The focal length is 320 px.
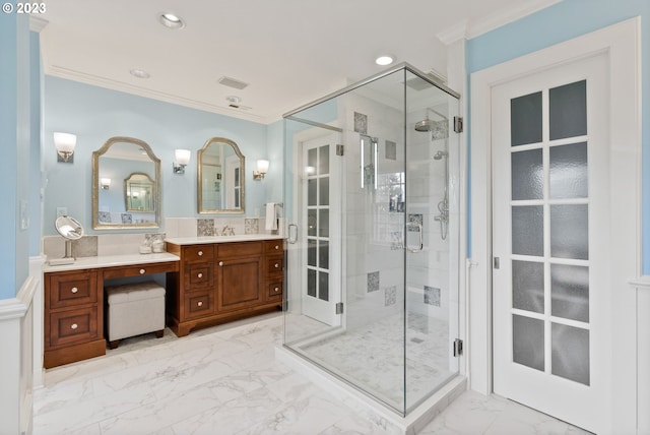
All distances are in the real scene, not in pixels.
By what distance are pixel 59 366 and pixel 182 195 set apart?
6.28ft

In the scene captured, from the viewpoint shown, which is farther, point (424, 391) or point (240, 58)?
point (240, 58)

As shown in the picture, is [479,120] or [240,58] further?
[240,58]

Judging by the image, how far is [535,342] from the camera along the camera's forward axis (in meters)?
1.99

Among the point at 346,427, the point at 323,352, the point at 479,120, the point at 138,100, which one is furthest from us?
the point at 138,100

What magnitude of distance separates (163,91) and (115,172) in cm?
99

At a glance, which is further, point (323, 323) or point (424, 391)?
point (323, 323)

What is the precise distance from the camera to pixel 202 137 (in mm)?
3877

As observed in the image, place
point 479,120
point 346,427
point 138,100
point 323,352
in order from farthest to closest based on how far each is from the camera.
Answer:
1. point 138,100
2. point 323,352
3. point 479,120
4. point 346,427

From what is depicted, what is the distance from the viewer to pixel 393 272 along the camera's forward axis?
8.65 ft

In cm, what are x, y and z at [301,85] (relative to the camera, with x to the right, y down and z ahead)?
(-25, -138, 336)

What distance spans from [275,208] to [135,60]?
6.93 feet

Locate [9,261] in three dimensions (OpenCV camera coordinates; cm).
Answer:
(-119, 17, 120)

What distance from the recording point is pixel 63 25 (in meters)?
2.24

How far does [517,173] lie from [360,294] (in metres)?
1.64

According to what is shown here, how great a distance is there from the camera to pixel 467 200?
2.21m

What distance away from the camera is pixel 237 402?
2.05 m

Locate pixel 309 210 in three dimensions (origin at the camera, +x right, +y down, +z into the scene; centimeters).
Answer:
(-15, -6, 310)

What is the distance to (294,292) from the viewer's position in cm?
312

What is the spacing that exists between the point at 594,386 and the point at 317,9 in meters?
2.78

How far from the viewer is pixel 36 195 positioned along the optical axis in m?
2.15

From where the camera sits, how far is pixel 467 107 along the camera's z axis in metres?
2.21

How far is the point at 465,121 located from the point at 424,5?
30.8 inches
